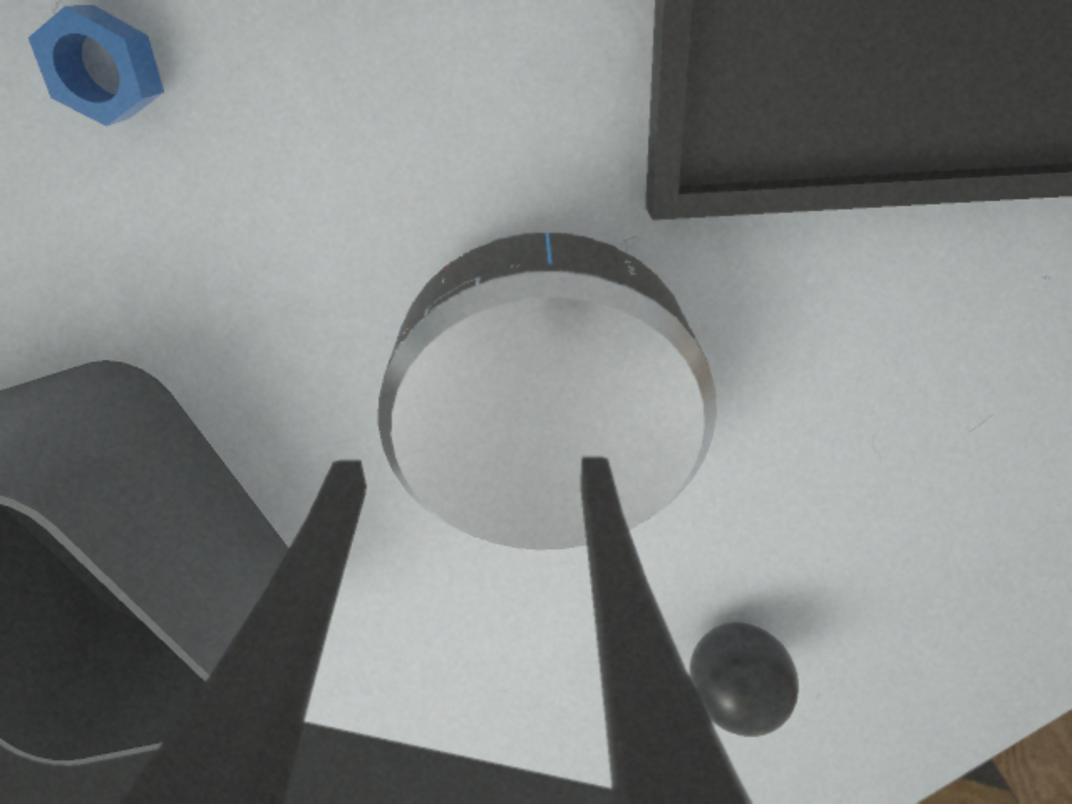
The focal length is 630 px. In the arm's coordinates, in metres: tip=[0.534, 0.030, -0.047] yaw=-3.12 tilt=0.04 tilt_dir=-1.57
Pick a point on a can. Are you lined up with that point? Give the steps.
Can: pixel (543, 389)
Going straight down, the gripper lands at: (481, 378)
Error right in the picture ≈ 0.014 m
Error up in the picture ≈ -0.003 m
Picture right, in the arm's axes = (cos(yaw), sin(yaw)) = (cos(-3.12), sin(-3.12)) = (-1.000, -0.022)
Picture up, in the arm's axes = (-sin(yaw), cos(yaw)) = (0.022, -1.000)
Move = error right × picture right + error up × picture up = 0.014 × (-1.000, -0.022) + (-0.003) × (0.022, -1.000) = (-0.014, 0.003) m
Goal = tip + move = (0.534, 0.030) + (-0.014, 0.003) = (0.520, 0.033) m
Distance to move = √((-0.014)² + 0.003²) = 0.014 m
Lined up (within 0.02 m)? 0.014 < 0.02, so yes
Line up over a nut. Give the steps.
Nut: pixel (74, 76)
Going straight down, the gripper lands at: (481, 378)
Error right in the picture ≈ -0.087 m
Error up in the picture ≈ 0.059 m
Picture right, in the arm's axes = (cos(yaw), sin(yaw)) = (cos(-3.12), sin(-3.12)) = (-1.000, -0.022)
Picture up, in the arm's axes = (-sin(yaw), cos(yaw)) = (0.022, -1.000)
Move = error right × picture right + error up × picture up = -0.087 × (-1.000, -0.022) + 0.059 × (0.022, -1.000) = (0.088, -0.057) m
Goal = tip + move = (0.534, 0.030) + (0.088, -0.057) = (0.622, -0.027) m
Distance to move = √(0.088² + (-0.057)²) = 0.105 m
Lined up before moving (within 0.02 m)? 0.105 ≥ 0.02, so no
